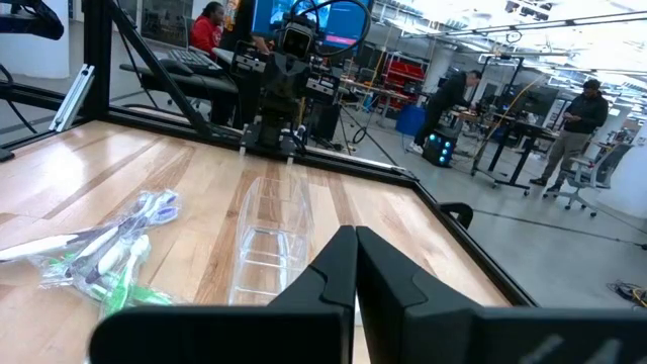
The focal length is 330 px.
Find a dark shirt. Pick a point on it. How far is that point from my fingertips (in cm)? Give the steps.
Where the fingertips would meet: at (355, 238), depth ≈ 10.9 cm
Dark shirt: at (587, 107), depth ≈ 458.7 cm
Ahead = object depth − fingertip depth = 458.7 − 10.9 = 447.8 cm
Right of the fingertips ≈ 371.6 cm
Down from the fingertips ≈ -107.6 cm
Total distance = √(ahead² + right² + down²) = √(447.8² + 371.6² + (-107.6)²) = 591.8 cm
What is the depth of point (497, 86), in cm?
501.3
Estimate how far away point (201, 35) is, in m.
3.617
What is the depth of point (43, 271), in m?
0.281
